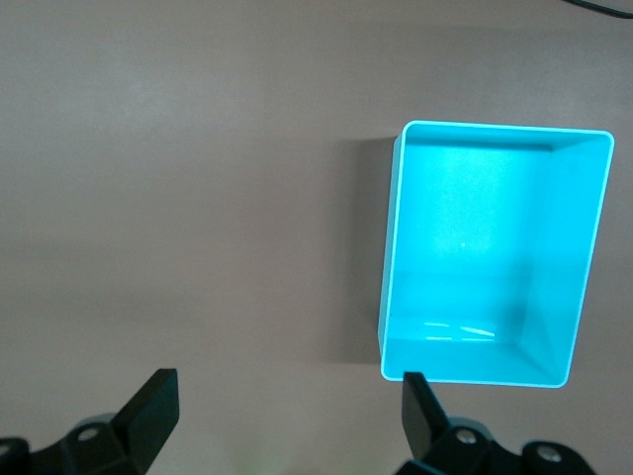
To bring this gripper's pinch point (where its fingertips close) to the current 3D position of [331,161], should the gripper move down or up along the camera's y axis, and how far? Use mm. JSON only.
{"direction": "up", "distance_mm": 154}

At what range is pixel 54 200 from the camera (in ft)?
1.59

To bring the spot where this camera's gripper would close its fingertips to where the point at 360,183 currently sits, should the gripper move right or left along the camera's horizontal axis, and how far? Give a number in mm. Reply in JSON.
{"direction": "right", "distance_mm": 62}

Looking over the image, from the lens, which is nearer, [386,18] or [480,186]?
[386,18]

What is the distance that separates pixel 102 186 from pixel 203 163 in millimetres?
134

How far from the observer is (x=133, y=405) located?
4.77 inches

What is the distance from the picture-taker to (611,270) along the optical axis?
51.2 centimetres

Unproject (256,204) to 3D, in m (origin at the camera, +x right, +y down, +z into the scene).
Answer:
(-0.079, -0.044, 0.481)

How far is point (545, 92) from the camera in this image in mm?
457

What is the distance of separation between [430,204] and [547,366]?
0.25 m

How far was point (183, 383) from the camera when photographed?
55.6cm

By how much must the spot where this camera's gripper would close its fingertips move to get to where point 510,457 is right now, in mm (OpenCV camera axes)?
(62, -1, -62)

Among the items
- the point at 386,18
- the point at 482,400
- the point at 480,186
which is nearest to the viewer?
the point at 386,18

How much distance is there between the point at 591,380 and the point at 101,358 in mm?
703

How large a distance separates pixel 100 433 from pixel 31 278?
523mm

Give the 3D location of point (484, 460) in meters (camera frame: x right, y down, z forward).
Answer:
(0.042, 0.056, 0.096)

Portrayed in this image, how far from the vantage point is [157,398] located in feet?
0.43

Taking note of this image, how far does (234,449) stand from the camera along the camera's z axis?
579mm

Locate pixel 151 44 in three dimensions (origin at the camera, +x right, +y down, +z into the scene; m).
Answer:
(-0.197, -0.229, 0.445)

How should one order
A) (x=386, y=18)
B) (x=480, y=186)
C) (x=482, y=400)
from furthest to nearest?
(x=482, y=400)
(x=480, y=186)
(x=386, y=18)

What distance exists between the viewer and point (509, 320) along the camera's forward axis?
0.53 meters

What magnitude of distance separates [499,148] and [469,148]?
3.8 centimetres

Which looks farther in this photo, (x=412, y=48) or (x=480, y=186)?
(x=480, y=186)

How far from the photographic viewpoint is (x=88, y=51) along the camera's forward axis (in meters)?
0.45

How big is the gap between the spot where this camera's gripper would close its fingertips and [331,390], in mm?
413

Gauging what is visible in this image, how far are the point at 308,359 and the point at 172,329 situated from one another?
19.4cm
